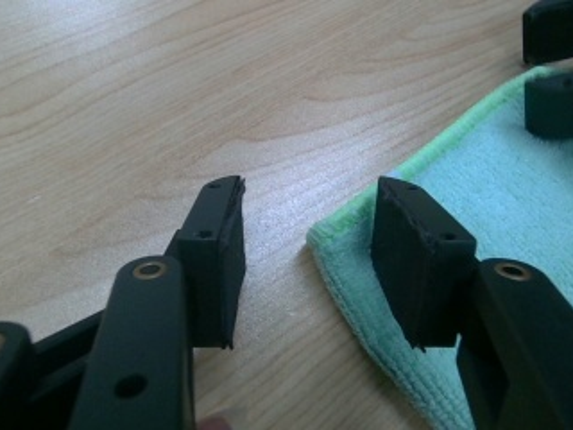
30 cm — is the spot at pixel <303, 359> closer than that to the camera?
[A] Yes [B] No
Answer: A
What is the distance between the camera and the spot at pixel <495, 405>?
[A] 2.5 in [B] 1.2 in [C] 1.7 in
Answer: A
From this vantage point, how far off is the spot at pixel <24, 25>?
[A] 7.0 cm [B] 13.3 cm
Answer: B
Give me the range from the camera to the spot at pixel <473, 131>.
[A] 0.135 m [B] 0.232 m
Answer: A
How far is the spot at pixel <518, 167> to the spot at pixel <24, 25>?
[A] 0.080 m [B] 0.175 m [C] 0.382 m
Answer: B
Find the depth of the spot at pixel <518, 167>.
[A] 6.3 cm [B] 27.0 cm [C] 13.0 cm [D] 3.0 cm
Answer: C
